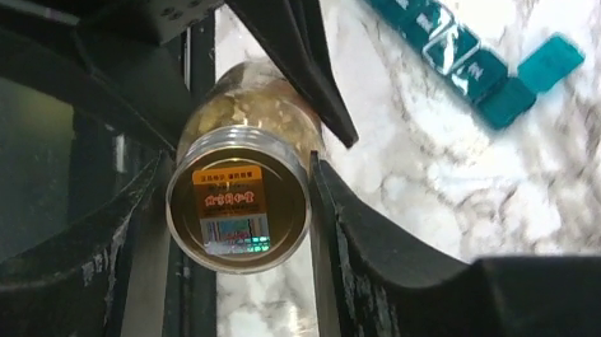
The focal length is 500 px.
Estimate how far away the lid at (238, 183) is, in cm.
14.0
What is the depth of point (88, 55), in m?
0.17
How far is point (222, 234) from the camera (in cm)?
13.7
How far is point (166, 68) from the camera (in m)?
0.22
